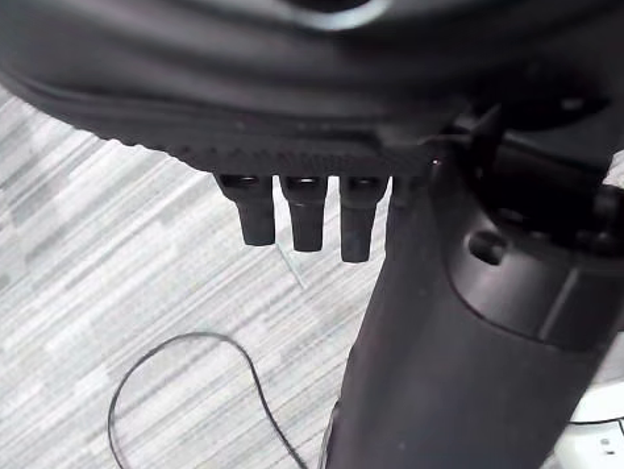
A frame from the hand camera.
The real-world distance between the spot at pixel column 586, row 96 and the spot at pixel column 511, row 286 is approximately 32 millimetres.
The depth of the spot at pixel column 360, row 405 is 104 millimetres.
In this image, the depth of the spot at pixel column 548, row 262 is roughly 63 millimetres.
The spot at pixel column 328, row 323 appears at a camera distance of 643 millimetres.
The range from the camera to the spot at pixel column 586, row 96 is 57 millimetres.
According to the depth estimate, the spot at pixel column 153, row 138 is 70 millimetres from the camera.
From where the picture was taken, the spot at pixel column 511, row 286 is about 67 millimetres away.
